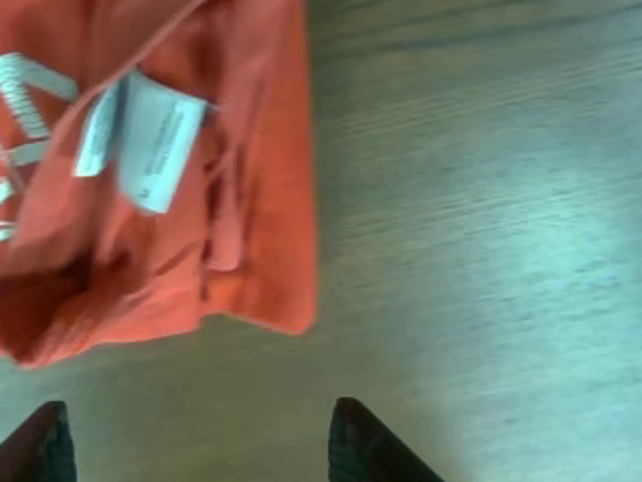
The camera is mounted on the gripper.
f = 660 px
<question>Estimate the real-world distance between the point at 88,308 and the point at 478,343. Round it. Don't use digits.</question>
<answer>seven inches</answer>
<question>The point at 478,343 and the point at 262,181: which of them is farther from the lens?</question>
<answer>the point at 478,343</answer>
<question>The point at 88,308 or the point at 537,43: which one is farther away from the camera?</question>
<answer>the point at 537,43</answer>
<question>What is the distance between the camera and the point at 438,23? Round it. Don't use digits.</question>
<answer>nine inches</answer>
